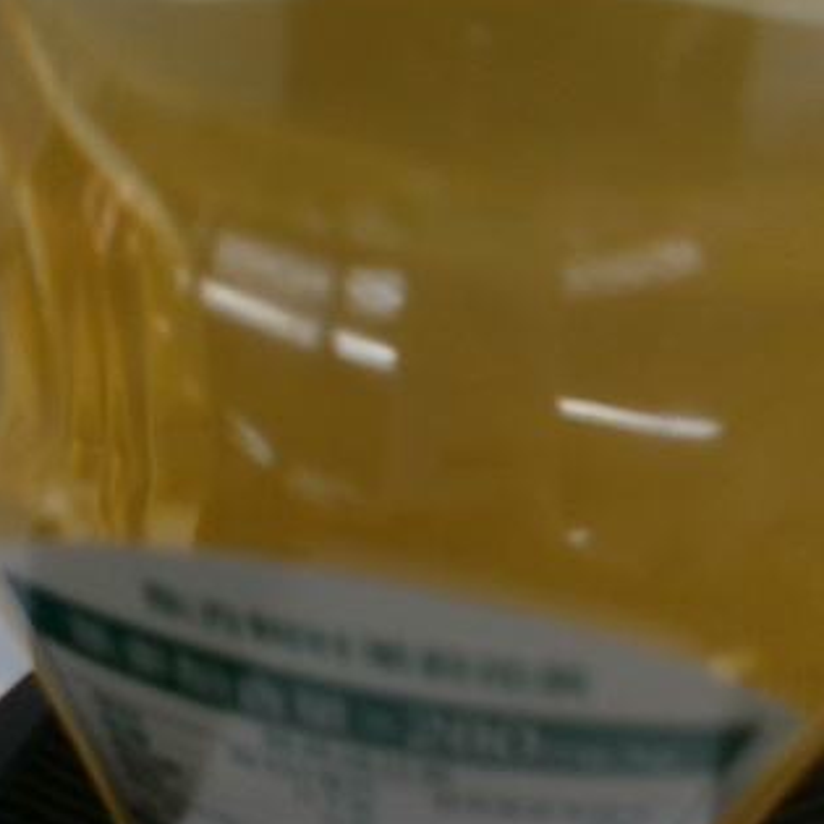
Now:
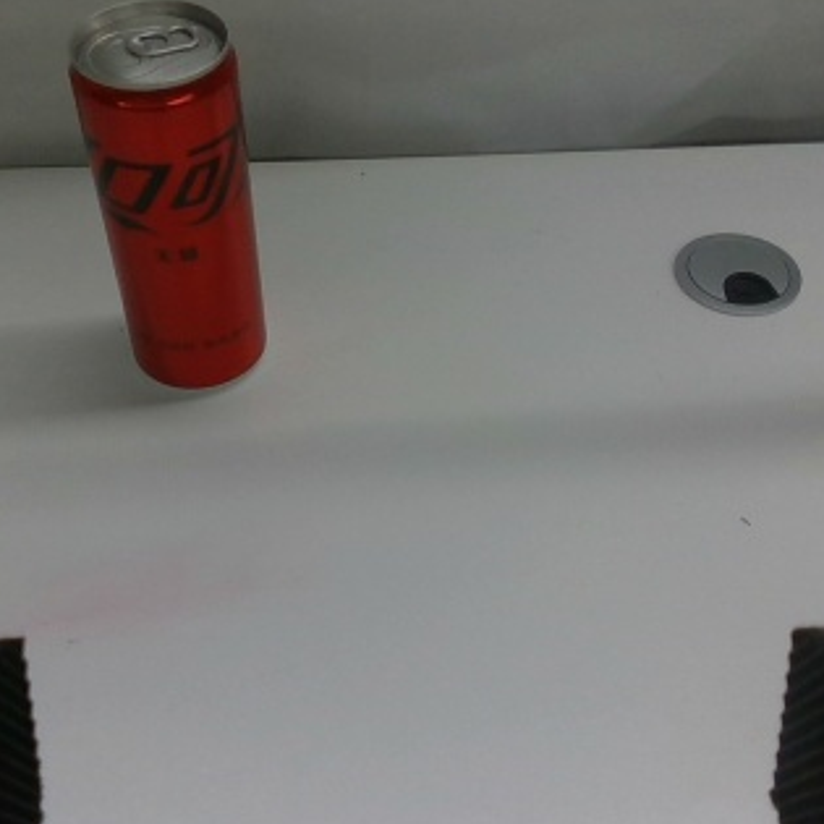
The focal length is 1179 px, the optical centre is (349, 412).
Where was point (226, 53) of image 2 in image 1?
out of view
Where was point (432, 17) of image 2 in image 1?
out of view
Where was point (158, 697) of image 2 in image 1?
out of view
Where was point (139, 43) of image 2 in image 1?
out of view
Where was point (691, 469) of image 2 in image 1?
out of view
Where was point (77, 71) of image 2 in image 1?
out of view
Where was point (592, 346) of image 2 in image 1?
out of view
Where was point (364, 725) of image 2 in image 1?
out of view
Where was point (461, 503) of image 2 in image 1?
out of view
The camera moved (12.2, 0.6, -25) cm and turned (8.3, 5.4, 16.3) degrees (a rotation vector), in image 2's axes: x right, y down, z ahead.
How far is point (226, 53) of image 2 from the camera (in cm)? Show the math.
Match in image 1: out of view, so can't triangulate
Estimated depth ≈ 39.9 cm
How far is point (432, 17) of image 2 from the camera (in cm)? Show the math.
Match in image 1: out of view, so can't triangulate
Estimated depth ≈ 59.0 cm
